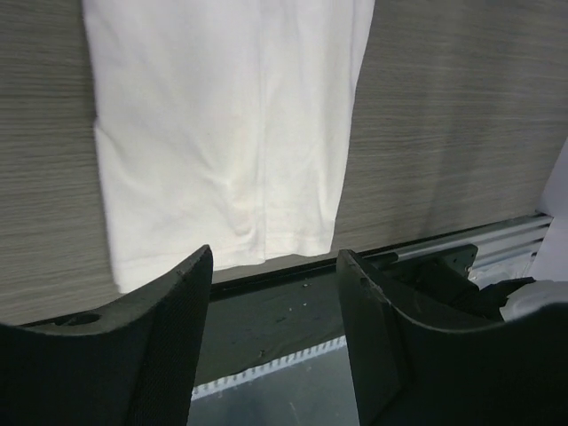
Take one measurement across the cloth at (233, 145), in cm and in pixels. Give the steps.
True size: about 20.8 cm
Endpoints: (97, 145), (347, 145)
Size in the image = 347 - 97 = 250 px
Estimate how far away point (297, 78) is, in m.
0.278
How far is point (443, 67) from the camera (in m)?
0.344
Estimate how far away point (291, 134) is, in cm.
29.6
